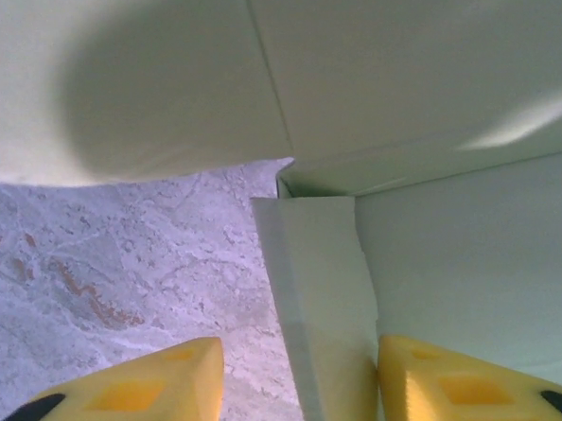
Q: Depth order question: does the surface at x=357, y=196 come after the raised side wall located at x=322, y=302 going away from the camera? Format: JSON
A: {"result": true}
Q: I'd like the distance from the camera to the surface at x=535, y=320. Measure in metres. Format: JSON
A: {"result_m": 0.100}
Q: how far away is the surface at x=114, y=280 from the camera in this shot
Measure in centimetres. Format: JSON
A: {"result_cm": 11.6}
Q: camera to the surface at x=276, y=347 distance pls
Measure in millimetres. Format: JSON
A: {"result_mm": 109}
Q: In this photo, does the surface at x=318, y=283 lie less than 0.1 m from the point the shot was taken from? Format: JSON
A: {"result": true}
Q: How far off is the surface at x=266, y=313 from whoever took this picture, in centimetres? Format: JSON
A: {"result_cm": 11.0}
